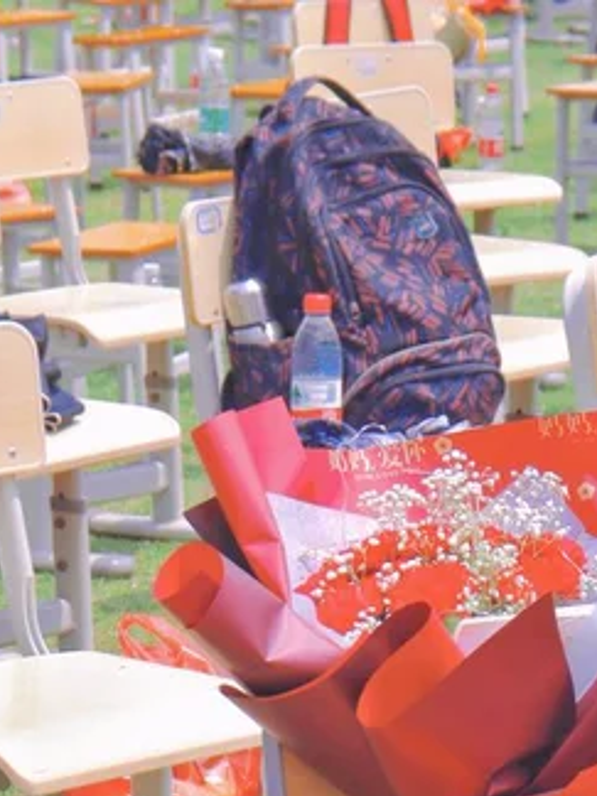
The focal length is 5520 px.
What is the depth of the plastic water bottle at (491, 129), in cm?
2302.3
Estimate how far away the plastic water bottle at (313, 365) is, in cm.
979.7
